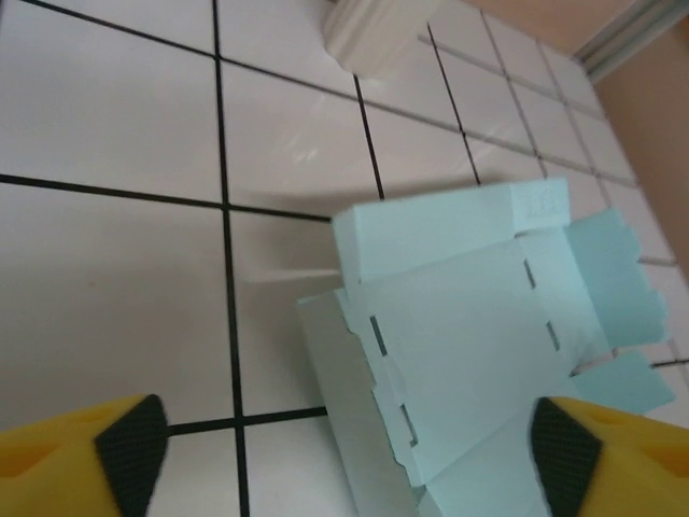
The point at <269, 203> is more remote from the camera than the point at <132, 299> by 53 millimeters.
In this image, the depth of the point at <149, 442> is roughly 87 millimeters.
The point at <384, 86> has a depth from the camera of 318 millimeters.
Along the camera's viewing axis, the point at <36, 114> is 180 millimeters out.
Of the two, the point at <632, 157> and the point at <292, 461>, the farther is the point at <632, 157>.
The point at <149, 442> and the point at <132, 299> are 97 millimeters apart.
